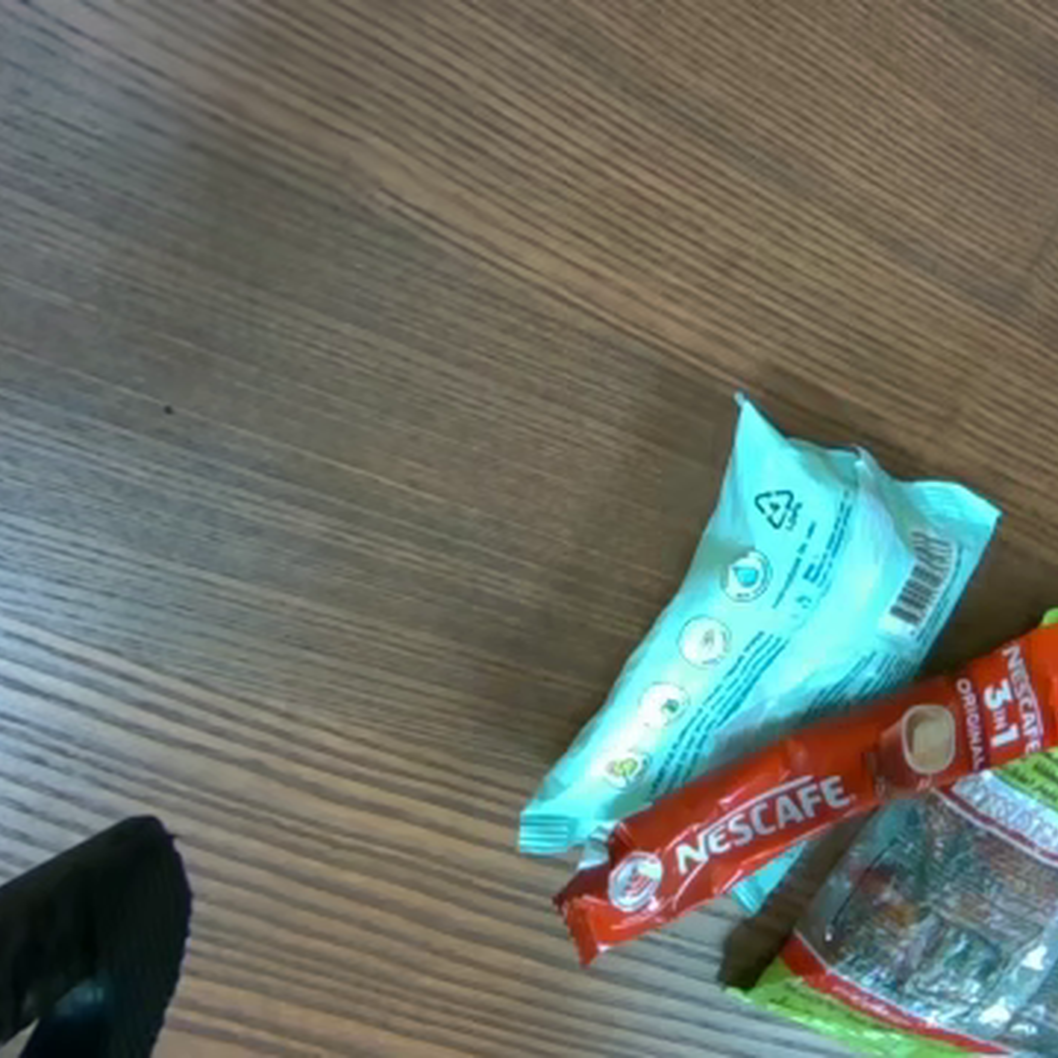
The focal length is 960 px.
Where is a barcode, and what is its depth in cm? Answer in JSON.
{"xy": [933, 548], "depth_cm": 24.2}
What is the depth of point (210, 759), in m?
0.240
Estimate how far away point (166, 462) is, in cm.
21.6
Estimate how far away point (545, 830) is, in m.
0.242
